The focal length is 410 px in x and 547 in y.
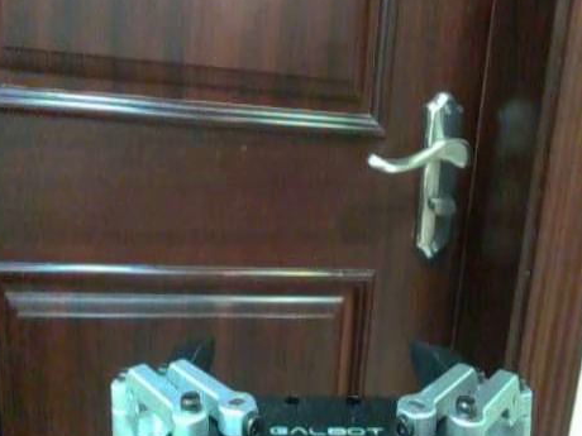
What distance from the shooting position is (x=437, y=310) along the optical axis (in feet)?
1.80

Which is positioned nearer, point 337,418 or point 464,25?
point 337,418

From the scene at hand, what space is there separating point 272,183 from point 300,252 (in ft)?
0.24

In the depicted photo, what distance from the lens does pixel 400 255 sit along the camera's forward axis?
526 mm

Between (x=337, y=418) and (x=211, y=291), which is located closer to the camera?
(x=337, y=418)

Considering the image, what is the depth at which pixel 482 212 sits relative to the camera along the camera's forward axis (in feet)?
1.62

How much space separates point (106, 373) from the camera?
0.50 metres

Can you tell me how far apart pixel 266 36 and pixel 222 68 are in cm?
5.6

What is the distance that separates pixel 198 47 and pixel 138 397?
34.5 centimetres

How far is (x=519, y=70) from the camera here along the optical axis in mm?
440

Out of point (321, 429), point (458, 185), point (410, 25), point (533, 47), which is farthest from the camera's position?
point (458, 185)

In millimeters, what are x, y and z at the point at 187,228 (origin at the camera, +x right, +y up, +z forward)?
(-120, -9, 482)

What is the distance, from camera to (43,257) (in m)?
0.46

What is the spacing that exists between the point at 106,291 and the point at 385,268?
1.111 feet

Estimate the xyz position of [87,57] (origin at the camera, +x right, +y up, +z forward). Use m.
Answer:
(-0.214, 0.127, 0.433)

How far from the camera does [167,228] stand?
1.571 ft

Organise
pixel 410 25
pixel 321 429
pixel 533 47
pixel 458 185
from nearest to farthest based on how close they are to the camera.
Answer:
pixel 321 429 < pixel 533 47 < pixel 410 25 < pixel 458 185

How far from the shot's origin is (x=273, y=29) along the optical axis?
0.46m

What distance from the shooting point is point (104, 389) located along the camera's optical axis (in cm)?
50.5

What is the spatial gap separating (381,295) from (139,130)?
0.33 meters

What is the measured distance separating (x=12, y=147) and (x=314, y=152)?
1.076ft

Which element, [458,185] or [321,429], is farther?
[458,185]

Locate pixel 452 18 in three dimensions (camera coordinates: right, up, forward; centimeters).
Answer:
(18.9, 17.6, 47.9)
